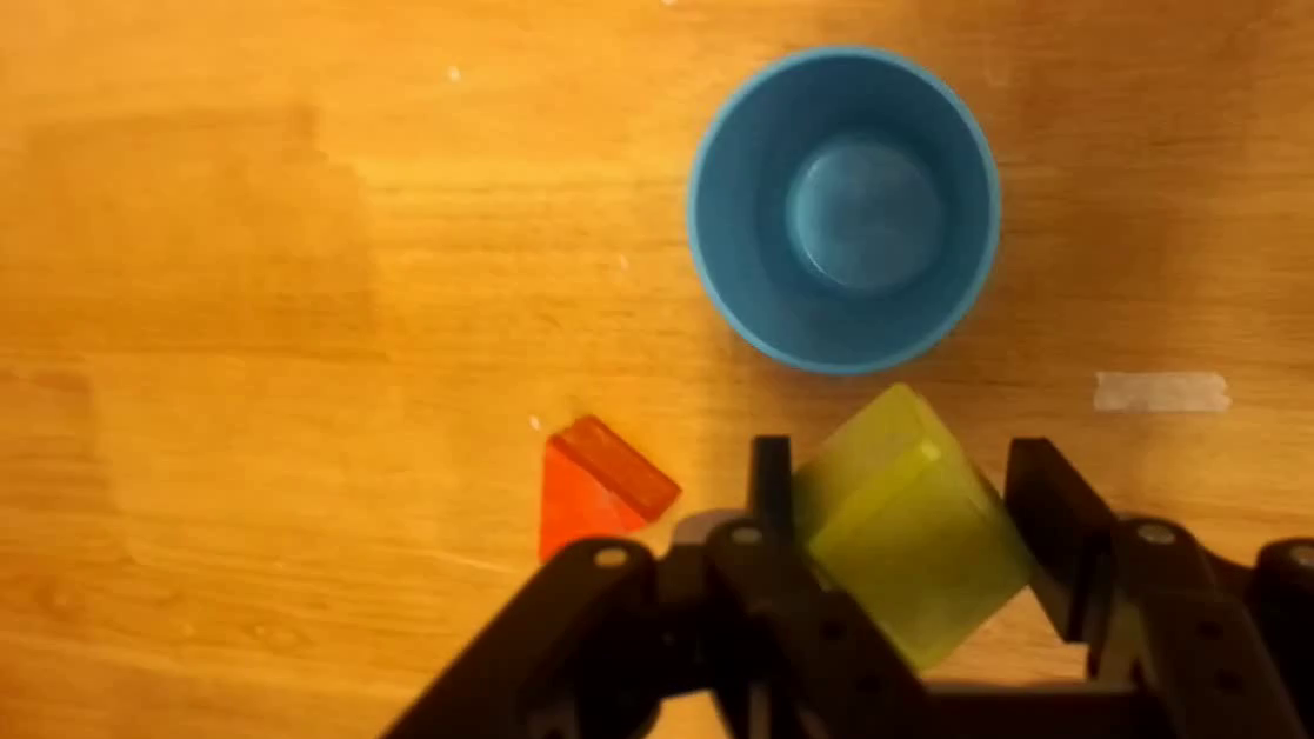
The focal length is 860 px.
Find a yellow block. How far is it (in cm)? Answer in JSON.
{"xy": [916, 547], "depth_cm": 14.7}
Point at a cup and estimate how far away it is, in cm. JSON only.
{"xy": [744, 254], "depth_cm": 27.1}
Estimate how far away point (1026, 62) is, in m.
0.28
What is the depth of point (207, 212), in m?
0.37
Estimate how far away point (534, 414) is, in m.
0.35
